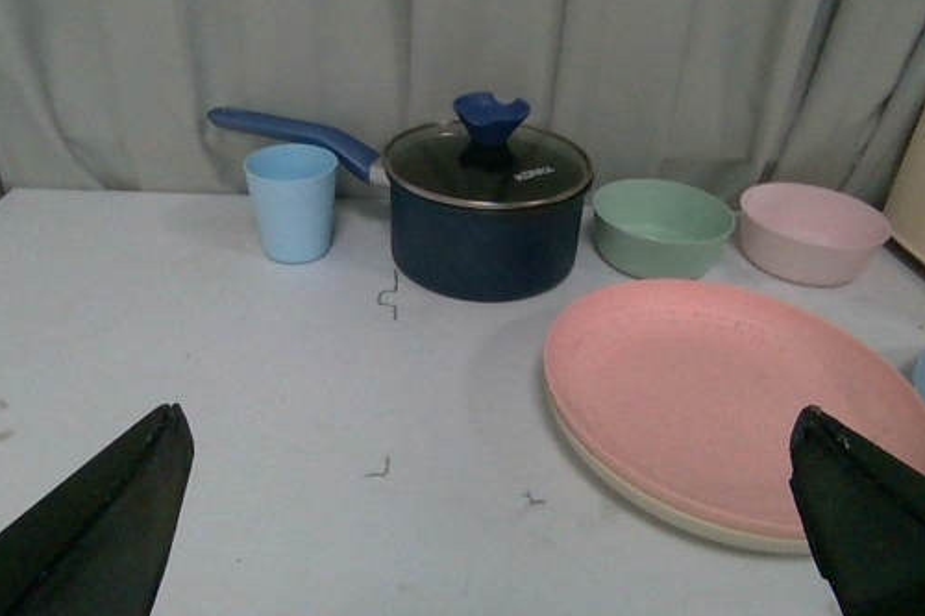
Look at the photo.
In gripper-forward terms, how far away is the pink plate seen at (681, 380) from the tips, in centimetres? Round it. About 30cm.
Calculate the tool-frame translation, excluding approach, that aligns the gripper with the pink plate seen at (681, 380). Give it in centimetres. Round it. Right 17cm; down 25cm.
